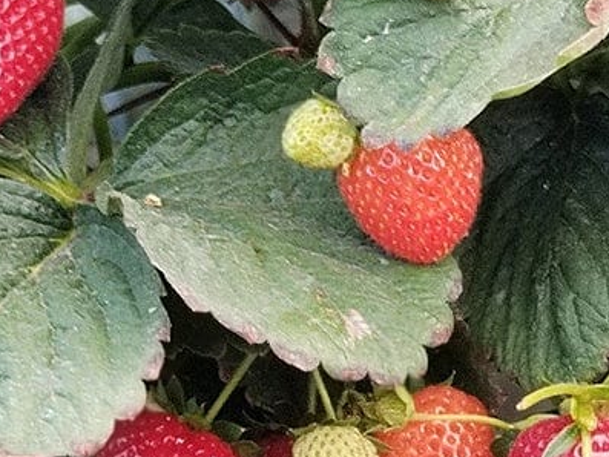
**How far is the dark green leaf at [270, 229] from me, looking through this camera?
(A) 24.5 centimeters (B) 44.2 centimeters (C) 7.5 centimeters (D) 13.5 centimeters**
B

